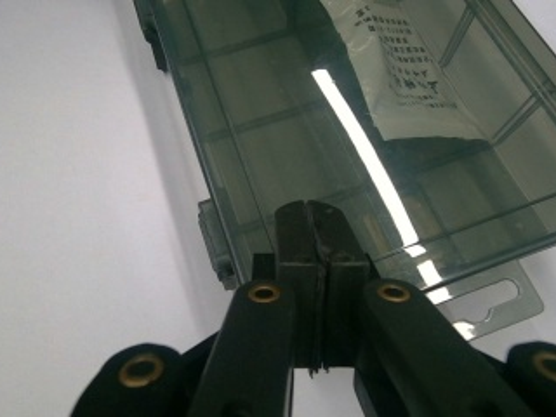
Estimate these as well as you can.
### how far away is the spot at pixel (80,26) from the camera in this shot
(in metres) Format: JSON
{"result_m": 0.204}

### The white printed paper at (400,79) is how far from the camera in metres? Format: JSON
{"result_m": 0.164}

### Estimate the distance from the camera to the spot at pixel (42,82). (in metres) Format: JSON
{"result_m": 0.190}

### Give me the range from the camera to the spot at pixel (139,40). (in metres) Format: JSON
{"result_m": 0.201}

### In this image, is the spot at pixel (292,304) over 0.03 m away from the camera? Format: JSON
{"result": true}

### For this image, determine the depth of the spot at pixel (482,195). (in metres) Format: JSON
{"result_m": 0.168}

